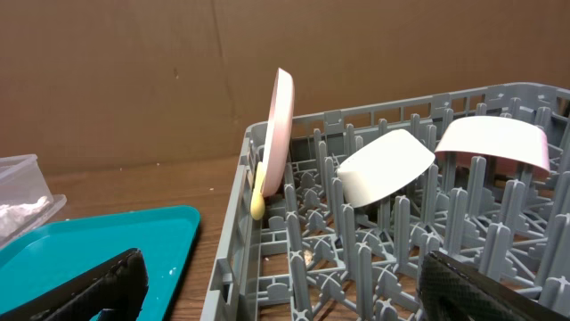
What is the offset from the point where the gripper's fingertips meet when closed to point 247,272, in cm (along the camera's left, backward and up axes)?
(3.2, -16.8, -6.8)

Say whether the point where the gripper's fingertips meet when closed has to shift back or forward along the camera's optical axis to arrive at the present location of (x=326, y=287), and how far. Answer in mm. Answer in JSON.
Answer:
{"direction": "forward", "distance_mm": 172}

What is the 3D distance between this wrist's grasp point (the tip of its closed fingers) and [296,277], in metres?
0.141

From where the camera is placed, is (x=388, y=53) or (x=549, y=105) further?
(x=388, y=53)

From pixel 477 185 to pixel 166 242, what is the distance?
397 millimetres

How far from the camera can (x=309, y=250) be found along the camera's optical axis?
1.101ft

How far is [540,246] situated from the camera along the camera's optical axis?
0.284 meters

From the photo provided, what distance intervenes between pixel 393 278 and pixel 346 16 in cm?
44.5

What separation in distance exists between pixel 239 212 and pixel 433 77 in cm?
47.5

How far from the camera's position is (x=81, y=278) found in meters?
0.071

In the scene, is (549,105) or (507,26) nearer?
(549,105)

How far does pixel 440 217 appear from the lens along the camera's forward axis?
1.130 ft

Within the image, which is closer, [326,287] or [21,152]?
[326,287]

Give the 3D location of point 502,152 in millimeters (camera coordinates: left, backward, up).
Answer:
(-227, -295, 7)

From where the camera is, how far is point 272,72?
571 mm

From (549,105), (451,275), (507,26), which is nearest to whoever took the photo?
(451,275)

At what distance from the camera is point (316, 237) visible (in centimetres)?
34.4

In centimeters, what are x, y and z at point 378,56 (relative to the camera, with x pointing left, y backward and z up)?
(-18.0, -54.3, 19.4)

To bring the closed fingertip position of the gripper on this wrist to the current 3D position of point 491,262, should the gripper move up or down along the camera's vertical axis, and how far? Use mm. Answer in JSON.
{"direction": "down", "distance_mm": 47}

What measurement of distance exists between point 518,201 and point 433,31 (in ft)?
1.224

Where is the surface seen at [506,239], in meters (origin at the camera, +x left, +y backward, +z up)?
(-0.169, -0.215, -0.060)

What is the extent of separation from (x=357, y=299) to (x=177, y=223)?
0.300m

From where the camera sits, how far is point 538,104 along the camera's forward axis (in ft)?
1.467

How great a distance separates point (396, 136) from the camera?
0.338 metres

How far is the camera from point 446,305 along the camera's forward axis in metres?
0.081

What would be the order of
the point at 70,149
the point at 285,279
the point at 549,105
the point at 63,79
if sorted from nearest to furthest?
1. the point at 285,279
2. the point at 549,105
3. the point at 63,79
4. the point at 70,149

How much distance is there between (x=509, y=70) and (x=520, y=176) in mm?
347
